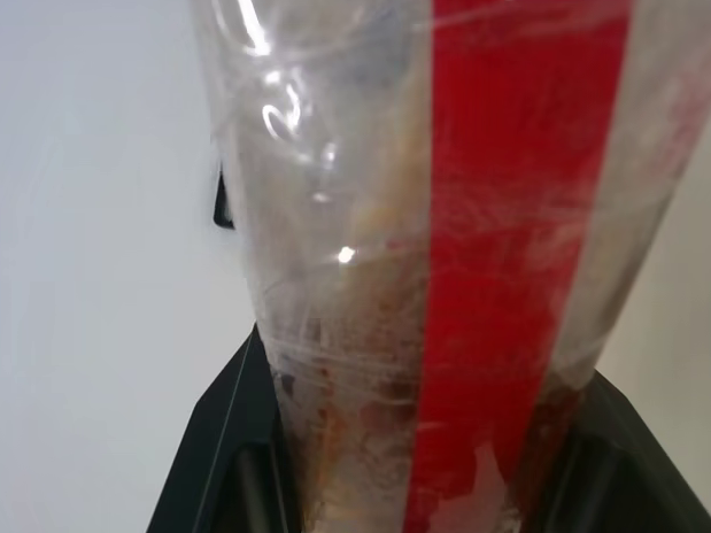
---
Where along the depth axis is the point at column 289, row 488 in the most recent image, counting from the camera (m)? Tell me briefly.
Roughly 0.065 m from the viewpoint.
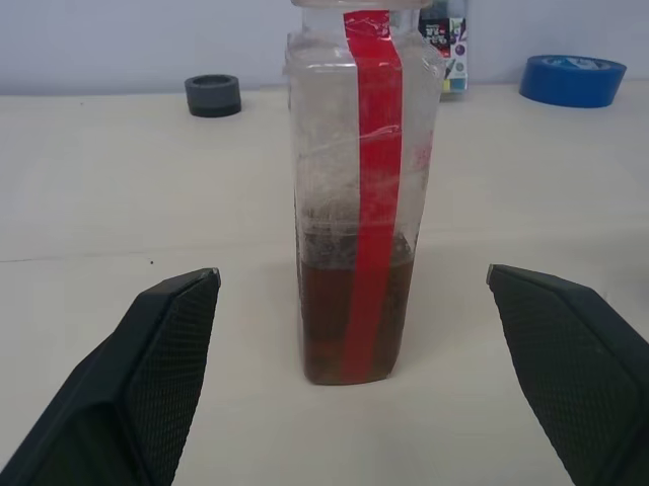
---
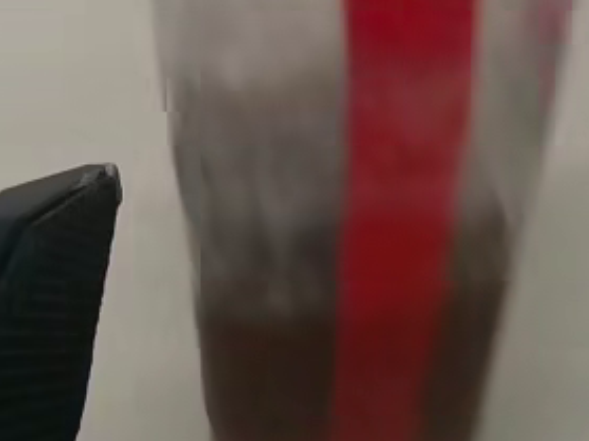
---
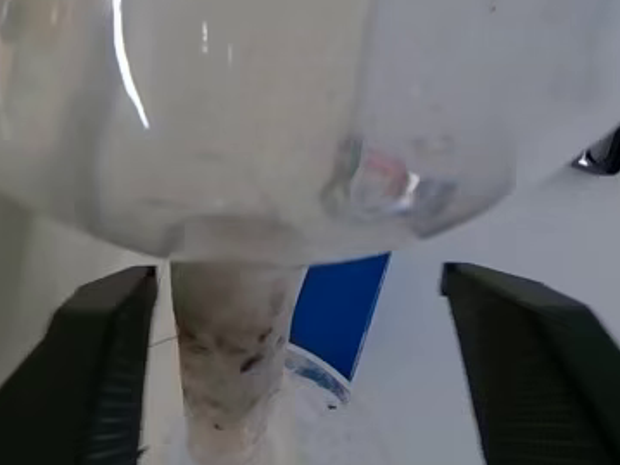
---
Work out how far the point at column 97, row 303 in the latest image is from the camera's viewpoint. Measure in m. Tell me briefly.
Roughly 0.078 m from the viewpoint.
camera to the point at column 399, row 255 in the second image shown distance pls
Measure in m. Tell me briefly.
Roughly 0.142 m.
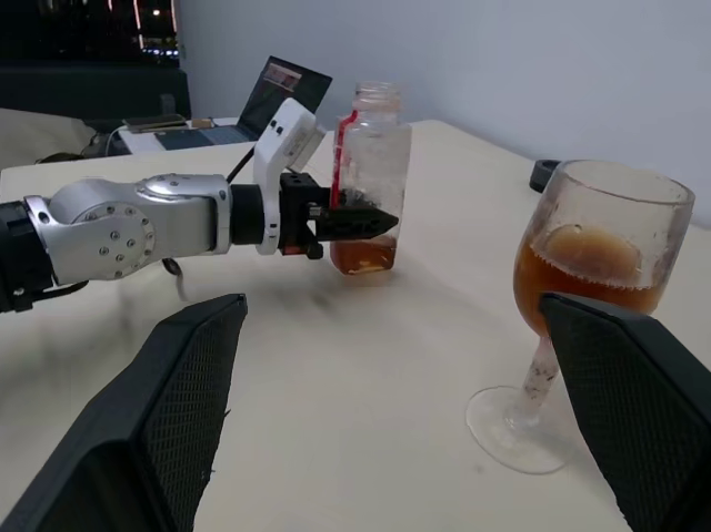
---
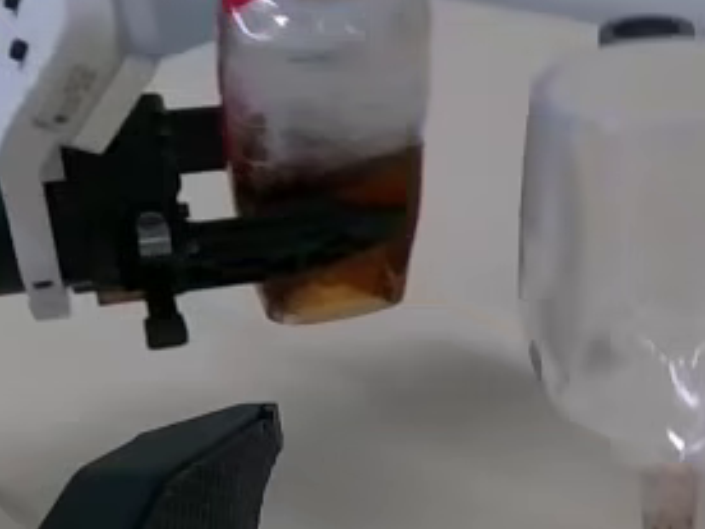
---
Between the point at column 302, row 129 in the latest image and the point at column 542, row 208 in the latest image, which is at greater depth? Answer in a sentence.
The point at column 302, row 129 in the latest image, it's more distant.
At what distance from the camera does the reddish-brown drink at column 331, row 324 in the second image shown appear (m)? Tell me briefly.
0.153 m or so.
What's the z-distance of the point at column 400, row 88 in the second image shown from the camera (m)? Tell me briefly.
About 0.113 m.
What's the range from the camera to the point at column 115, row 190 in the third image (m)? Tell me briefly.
0.096 m.
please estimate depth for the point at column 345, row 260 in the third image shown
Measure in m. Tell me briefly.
Roughly 0.102 m.
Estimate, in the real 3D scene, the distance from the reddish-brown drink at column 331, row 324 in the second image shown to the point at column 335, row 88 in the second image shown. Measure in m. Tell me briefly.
Just about 0.085 m.
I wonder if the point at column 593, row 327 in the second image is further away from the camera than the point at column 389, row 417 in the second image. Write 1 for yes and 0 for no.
0
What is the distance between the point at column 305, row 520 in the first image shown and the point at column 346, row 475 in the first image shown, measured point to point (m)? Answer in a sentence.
That's roughly 0.011 m.
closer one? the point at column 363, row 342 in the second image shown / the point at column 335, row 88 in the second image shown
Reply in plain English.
The point at column 335, row 88 in the second image shown, it seems.
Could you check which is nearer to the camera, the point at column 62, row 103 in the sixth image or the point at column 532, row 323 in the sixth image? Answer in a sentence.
The point at column 532, row 323 in the sixth image is nearer.
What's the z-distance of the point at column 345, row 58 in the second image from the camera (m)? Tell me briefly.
Roughly 0.110 m from the viewpoint.
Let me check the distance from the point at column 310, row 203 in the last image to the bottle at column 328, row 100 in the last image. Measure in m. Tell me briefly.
Approximately 0.036 m.
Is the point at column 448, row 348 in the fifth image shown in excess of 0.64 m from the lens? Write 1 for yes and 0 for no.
0
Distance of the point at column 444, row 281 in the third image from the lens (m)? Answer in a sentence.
The point at column 444, row 281 in the third image sits about 0.107 m away.
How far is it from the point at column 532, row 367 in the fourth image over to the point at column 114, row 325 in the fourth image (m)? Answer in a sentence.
The distance is about 0.046 m.
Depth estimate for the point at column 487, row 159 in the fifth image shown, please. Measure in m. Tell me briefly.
Approximately 0.729 m.
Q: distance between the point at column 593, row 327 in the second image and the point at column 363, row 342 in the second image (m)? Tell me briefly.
Close to 0.101 m.
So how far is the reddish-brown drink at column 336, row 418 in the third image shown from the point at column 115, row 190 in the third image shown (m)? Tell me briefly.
Somewhere around 0.048 m.
